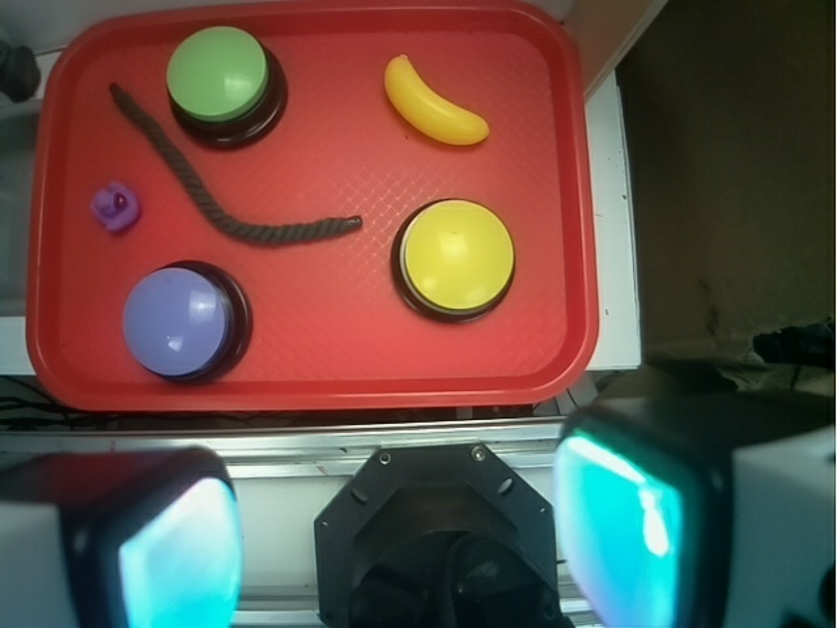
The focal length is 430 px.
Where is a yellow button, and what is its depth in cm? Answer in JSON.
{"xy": [454, 258], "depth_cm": 28.2}
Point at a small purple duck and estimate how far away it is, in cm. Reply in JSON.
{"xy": [115, 206], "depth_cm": 29.8}
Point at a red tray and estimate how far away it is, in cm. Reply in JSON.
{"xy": [327, 360], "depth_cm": 30.5}
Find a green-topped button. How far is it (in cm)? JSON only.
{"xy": [226, 83], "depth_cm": 28.1}
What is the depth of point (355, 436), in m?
0.317
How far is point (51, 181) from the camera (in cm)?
30.0
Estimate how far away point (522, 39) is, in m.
0.324
